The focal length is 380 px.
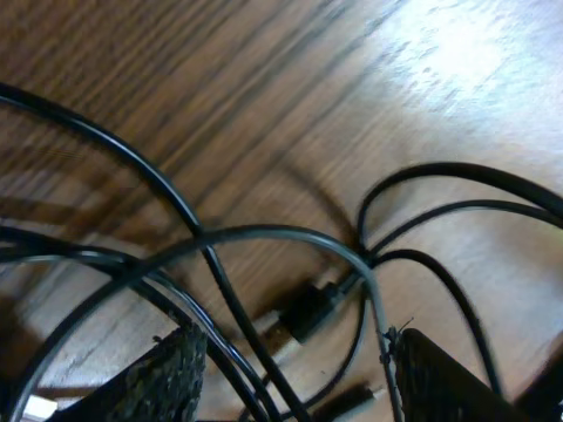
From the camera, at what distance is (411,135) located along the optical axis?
133 millimetres

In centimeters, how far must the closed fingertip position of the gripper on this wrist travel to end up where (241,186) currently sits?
4.9

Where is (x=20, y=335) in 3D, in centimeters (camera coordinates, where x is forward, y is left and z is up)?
(10.9, 7.1, -3.4)

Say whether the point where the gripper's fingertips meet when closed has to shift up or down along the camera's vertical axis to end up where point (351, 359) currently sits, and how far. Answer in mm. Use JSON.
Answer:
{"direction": "down", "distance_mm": 35}

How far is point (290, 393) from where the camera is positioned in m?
0.145

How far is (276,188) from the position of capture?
120mm

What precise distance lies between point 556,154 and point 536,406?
0.228 m

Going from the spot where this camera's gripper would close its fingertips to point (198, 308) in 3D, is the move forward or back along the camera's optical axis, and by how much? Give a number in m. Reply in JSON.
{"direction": "forward", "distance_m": 0.029}

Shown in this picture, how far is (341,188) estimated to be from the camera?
0.429 ft

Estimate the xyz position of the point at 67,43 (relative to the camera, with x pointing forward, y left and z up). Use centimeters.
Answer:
(8.5, 4.6, 3.6)

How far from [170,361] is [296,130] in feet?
0.235

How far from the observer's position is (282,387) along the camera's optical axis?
142 mm

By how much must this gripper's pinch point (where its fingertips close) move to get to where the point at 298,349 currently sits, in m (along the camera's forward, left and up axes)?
(0.063, -0.001, -0.024)

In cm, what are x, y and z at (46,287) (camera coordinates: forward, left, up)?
(10.6, 6.3, -2.1)

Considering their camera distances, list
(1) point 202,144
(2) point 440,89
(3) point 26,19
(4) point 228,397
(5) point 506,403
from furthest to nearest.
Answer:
(4) point 228,397
(2) point 440,89
(1) point 202,144
(3) point 26,19
(5) point 506,403

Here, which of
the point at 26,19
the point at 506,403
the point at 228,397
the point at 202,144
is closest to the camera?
the point at 506,403

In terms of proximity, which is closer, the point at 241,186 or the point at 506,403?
the point at 506,403

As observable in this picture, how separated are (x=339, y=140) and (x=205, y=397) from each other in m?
0.109

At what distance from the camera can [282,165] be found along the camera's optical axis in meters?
0.118

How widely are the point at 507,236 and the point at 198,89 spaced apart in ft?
0.549

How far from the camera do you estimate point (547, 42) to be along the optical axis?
0.459 ft

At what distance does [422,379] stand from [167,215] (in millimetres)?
78

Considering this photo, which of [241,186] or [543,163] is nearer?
[241,186]

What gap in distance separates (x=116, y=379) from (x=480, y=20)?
145 millimetres

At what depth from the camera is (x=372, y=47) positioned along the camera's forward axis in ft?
0.370

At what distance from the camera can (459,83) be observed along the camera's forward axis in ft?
0.431
